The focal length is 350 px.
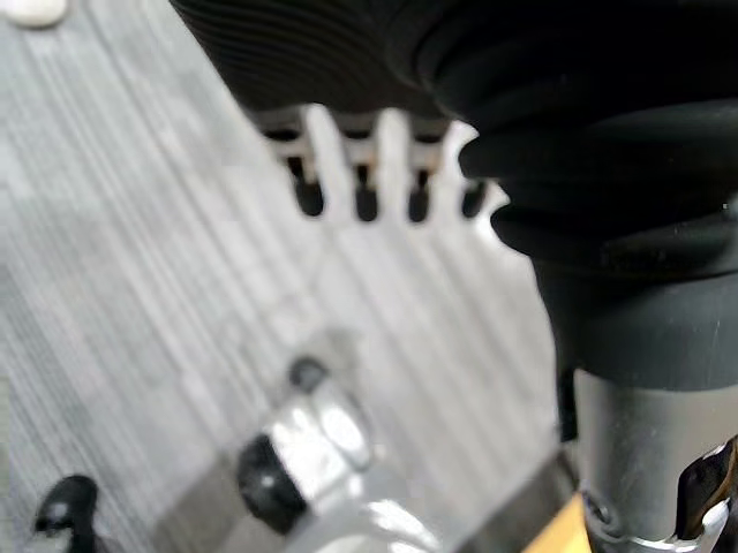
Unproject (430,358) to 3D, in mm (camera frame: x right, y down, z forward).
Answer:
(94, 135, 645)

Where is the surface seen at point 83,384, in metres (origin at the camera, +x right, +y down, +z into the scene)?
(-0.425, 0.140, 0.492)

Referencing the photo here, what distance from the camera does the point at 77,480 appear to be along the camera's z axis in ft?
1.521

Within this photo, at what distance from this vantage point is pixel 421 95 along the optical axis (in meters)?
0.090

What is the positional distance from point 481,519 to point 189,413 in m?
0.533

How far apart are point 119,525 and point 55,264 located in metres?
0.384

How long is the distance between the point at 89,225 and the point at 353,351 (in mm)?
451

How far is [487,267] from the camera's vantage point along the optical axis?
0.723 meters

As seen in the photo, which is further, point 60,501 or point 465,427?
point 465,427

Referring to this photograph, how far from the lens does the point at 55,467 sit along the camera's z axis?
1.534ft

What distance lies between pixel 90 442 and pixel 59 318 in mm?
183

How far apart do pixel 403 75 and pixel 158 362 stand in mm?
586

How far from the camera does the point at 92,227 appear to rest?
1.707 feet

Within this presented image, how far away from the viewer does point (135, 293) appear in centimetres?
52.6

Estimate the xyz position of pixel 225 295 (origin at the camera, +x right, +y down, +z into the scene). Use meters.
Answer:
(-0.251, 0.014, 0.560)

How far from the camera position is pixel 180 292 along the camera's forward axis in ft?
1.783

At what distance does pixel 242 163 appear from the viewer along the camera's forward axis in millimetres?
599

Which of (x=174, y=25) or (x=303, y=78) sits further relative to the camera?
(x=174, y=25)

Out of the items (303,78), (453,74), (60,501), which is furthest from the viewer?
(60,501)

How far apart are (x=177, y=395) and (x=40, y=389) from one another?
173 mm

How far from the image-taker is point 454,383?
653mm

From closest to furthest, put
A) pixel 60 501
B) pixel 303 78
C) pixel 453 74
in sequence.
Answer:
pixel 453 74, pixel 303 78, pixel 60 501

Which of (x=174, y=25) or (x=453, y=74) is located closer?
(x=453, y=74)
